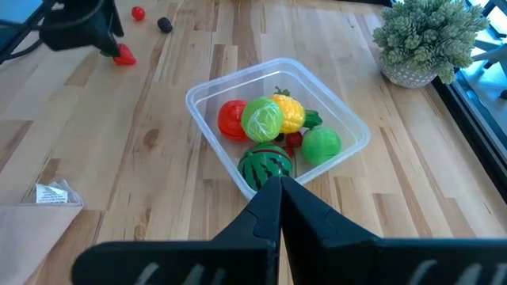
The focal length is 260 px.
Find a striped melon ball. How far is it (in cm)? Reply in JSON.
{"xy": [263, 115], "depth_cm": 28.4}
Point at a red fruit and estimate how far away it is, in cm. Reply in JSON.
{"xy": [125, 62], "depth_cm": 43.9}
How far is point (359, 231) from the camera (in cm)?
6.1
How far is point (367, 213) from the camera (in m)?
0.328
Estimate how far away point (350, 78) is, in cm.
49.2
